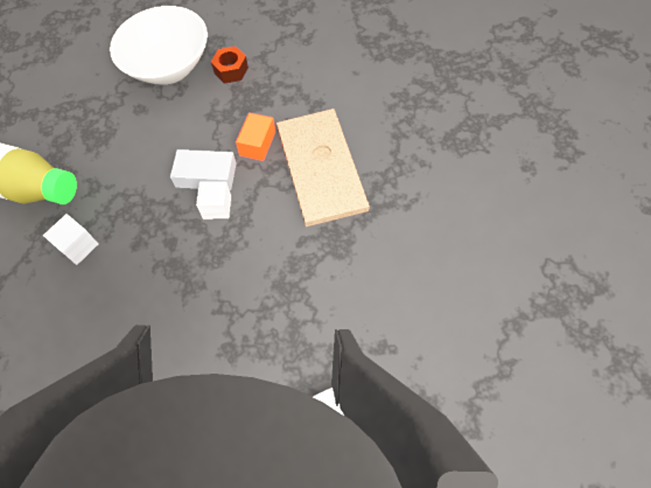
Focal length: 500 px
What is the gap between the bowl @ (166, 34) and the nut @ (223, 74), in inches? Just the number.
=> 0.4
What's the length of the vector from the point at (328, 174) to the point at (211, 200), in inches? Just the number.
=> 4.3
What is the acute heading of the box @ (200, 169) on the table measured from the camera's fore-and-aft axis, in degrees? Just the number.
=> 83
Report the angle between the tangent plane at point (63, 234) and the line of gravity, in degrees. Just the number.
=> 90
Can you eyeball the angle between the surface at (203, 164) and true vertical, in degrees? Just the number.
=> 90
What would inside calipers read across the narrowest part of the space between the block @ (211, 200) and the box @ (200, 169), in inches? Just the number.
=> 0.2
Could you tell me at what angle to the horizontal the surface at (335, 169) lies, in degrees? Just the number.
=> 0
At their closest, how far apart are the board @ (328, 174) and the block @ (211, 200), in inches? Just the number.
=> 2.3
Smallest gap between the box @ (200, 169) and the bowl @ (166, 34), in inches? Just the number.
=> 3.2
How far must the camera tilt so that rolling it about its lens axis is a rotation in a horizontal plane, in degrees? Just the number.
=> 26
